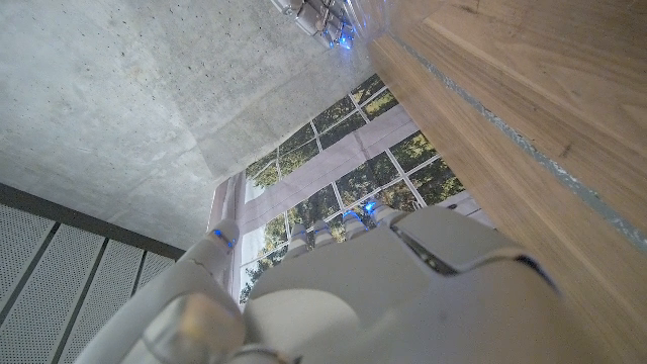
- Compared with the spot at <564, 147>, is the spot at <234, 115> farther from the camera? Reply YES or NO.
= YES
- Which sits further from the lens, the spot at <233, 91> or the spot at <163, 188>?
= spot at <163, 188>
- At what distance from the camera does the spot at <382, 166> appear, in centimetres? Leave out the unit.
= 66.4
